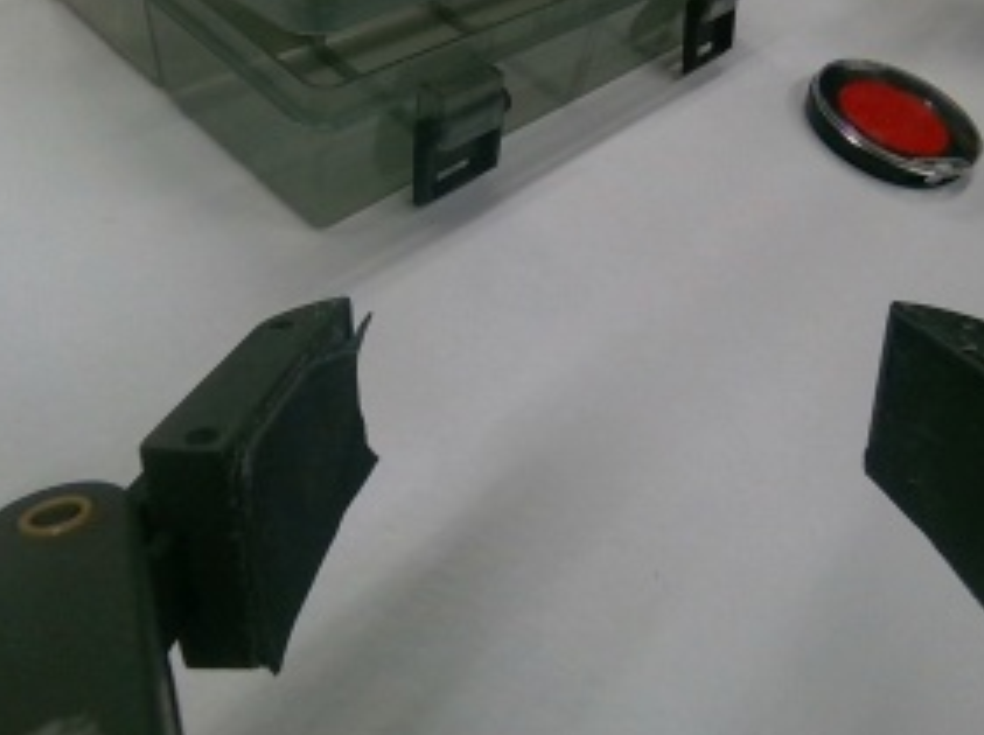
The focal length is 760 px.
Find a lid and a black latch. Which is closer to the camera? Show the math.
Lid: pixel (887, 120), depth ≈ 26.1 cm
Black latch: pixel (463, 103), depth ≈ 17.6 cm
Comparison: 17.6 < 26.1
Closer: black latch
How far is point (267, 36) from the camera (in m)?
0.212
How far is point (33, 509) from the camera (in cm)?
6.4
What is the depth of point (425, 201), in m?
0.189
